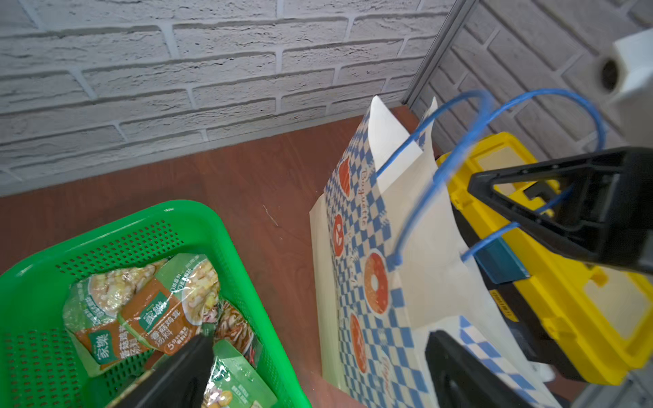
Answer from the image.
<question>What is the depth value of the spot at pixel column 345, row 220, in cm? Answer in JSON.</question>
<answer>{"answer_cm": 27.0}</answer>
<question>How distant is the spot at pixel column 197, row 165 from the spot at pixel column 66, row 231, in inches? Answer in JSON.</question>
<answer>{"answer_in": 8.9}</answer>
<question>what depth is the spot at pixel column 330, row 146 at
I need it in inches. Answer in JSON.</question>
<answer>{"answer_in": 21.9}</answer>
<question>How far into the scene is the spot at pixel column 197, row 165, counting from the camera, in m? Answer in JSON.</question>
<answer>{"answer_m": 0.470}</answer>
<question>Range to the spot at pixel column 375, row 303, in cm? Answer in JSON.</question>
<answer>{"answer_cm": 20.4}</answer>
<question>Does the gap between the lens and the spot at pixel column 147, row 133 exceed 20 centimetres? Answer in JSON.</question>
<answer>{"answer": true}</answer>
